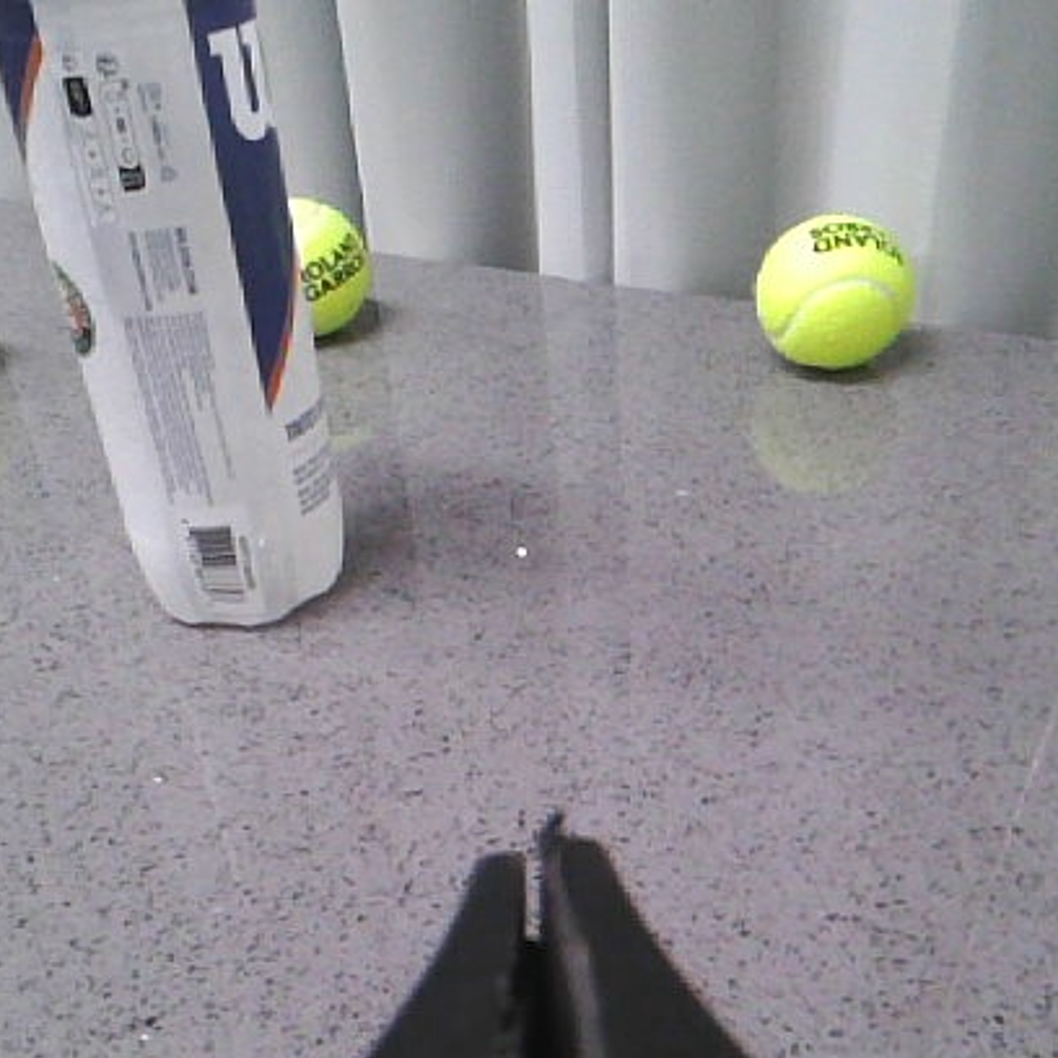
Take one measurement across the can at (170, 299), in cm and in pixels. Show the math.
True size ≈ 6.8 cm
Edges: (74, 326), (299, 264)
Size in the image = √((299 - 74)² + (326 - 264)²) = 233 px
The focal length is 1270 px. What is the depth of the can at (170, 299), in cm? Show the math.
Distance from the camera = focal length · true size / size in the image = 1270 · 6.8 / 233 = 37.1 cm
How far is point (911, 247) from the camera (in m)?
0.617
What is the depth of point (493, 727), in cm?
39.1
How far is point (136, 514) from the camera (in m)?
0.418
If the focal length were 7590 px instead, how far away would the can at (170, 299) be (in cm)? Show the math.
Distance from the camera = focal length · true size / size in the image = 7590 · 6.8 / 233 = 221.5 cm
